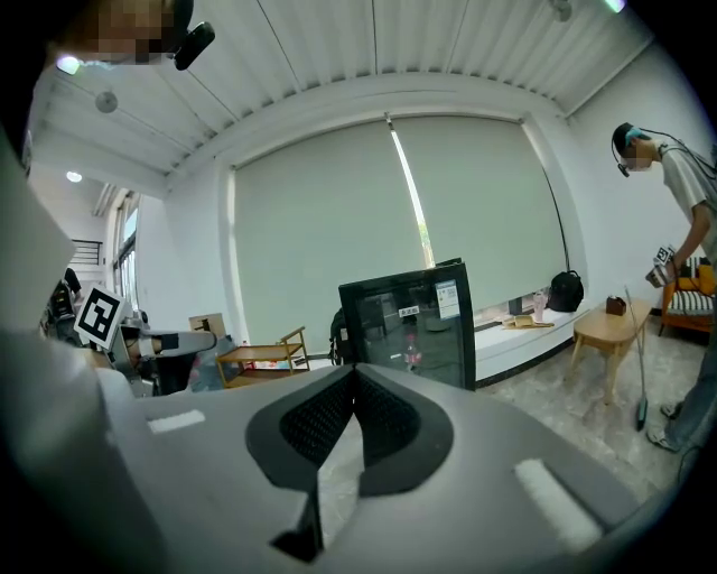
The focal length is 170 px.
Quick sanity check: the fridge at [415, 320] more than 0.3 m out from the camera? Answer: yes
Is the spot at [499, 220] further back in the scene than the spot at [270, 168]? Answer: no
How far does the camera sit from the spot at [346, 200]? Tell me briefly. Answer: Roughly 1.27 m from the viewpoint.
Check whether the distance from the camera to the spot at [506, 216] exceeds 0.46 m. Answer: yes
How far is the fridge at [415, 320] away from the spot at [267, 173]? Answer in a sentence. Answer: The distance is about 1.77 m.
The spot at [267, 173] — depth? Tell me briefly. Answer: Roughly 1.33 m.
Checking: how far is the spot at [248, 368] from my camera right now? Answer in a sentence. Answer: It's roughly 1.23 m from the lens.
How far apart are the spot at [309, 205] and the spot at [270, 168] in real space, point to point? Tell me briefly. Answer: approx 0.63 m
